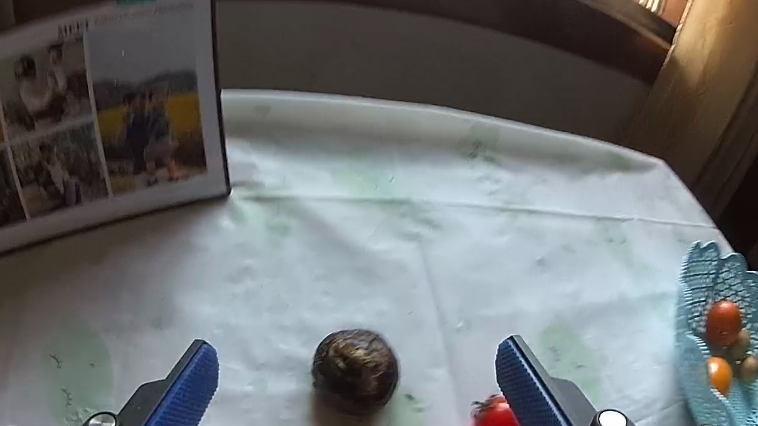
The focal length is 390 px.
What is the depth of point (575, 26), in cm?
56.3
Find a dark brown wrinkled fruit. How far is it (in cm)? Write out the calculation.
Position in the image: (355, 369)
Edges: (312, 372), (398, 372)
Size in pixels = 398 - 312 = 86 px
Actual size ≈ 3.9 cm
Distance = focal length × actual size / size in pixels = 390 × 3.9 / 86 = 17.7 cm
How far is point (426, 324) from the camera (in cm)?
21.1
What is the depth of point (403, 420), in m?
0.170
